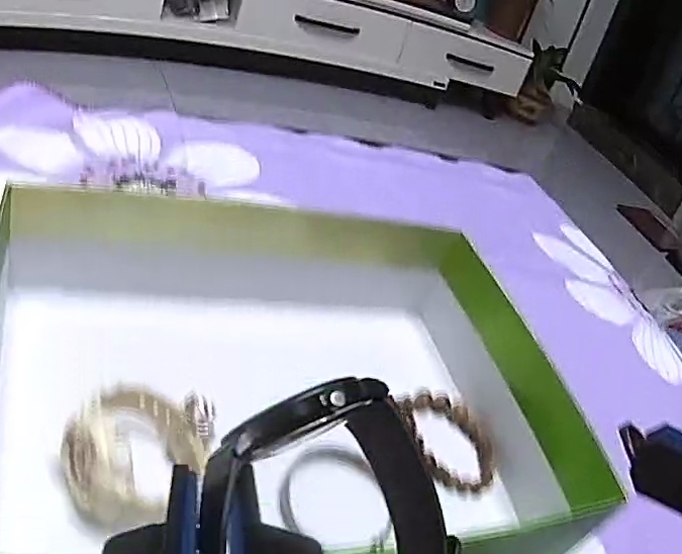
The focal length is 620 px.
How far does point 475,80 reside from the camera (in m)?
2.31

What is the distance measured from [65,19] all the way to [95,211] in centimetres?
162.8

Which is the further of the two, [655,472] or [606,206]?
[606,206]

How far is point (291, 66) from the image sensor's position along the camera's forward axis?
6.666 feet

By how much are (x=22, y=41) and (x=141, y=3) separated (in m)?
0.39

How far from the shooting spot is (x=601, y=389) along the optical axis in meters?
0.46

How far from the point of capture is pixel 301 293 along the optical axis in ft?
1.27

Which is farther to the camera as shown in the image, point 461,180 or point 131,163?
point 461,180

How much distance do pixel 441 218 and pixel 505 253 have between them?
0.226 ft

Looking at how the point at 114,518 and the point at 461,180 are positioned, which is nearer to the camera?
the point at 114,518

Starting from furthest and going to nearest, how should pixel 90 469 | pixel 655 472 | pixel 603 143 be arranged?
pixel 603 143, pixel 90 469, pixel 655 472

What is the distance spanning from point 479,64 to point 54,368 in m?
2.28

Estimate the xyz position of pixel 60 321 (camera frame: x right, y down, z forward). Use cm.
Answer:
(-15.2, 2.4, 31.4)

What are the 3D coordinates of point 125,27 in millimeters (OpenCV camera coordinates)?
(-616, -768, 1695)

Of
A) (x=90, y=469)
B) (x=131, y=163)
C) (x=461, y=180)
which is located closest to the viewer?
(x=90, y=469)

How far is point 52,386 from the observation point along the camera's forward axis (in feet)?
0.92

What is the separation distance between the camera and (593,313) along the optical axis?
0.55 meters

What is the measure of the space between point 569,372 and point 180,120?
406 mm

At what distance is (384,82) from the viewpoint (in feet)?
7.26

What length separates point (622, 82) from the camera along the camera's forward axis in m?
2.90

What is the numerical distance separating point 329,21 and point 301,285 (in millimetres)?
1770

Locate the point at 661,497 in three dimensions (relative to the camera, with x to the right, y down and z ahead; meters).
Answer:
(0.106, 0.066, 0.171)

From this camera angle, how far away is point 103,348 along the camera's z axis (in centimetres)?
31.2
